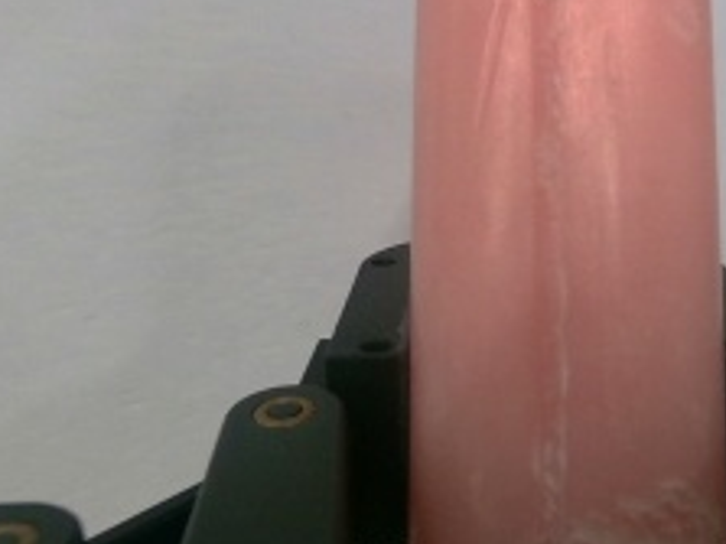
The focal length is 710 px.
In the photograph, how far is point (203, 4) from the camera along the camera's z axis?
0.14 m

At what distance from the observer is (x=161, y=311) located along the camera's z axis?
12.8 cm

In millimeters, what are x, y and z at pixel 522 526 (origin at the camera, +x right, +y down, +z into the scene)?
(15, 24, 63)

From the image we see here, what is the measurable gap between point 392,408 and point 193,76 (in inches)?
3.20

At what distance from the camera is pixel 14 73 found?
137 mm

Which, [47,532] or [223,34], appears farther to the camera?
[223,34]

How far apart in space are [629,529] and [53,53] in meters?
0.12

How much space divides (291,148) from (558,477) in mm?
86

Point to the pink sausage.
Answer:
[561, 285]

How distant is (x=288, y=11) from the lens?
0.14 meters

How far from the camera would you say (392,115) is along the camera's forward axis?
132 mm

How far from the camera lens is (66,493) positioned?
123 millimetres

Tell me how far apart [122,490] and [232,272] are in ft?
0.13

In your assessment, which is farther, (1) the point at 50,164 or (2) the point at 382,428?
(1) the point at 50,164

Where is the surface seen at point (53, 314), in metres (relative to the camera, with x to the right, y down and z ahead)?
(-0.050, 0.007, 0.128)

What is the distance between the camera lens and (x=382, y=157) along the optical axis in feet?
0.43

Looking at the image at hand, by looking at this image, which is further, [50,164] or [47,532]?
[50,164]

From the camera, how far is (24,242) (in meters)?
0.13
